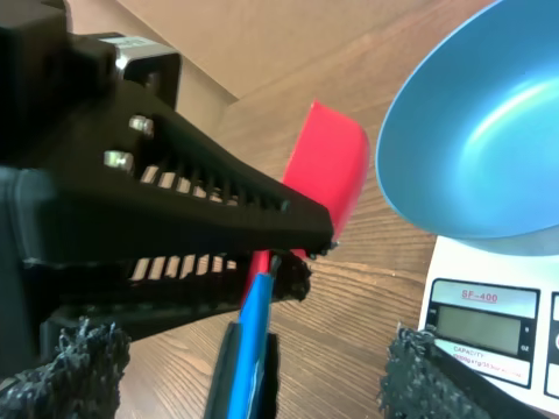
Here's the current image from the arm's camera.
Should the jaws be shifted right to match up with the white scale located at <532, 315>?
Yes
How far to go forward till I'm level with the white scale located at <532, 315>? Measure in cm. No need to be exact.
10 cm
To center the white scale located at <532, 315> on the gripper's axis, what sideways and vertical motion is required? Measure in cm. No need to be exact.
Right: 16 cm; down: 8 cm
